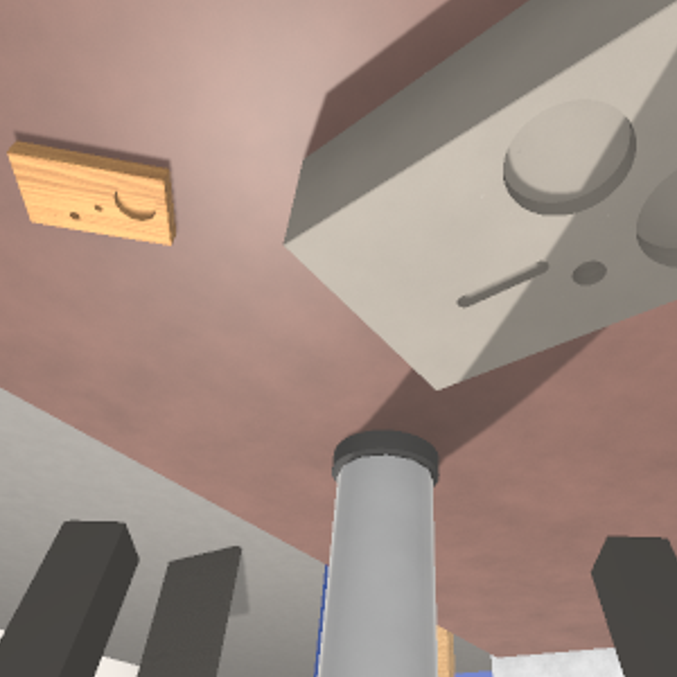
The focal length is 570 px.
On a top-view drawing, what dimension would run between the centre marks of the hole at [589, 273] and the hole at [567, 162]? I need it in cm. 5.4
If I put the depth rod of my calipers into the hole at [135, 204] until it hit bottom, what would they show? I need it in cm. 0.4
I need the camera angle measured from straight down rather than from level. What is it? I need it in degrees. 49
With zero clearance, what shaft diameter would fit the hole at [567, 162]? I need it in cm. 4.4
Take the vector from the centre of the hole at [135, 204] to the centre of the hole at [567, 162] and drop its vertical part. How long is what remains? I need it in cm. 19.8
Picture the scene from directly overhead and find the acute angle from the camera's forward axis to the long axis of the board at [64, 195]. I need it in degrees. 87
